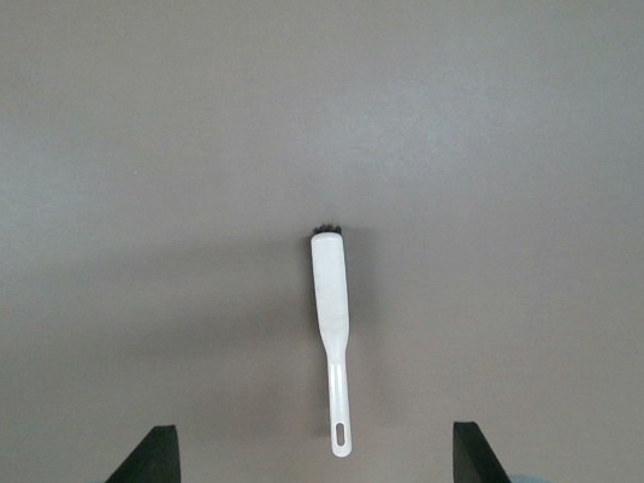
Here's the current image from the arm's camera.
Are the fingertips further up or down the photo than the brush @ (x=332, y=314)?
Down.
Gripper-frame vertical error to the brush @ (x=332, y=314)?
2 in down.
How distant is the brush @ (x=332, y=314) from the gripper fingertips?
About 17 in.
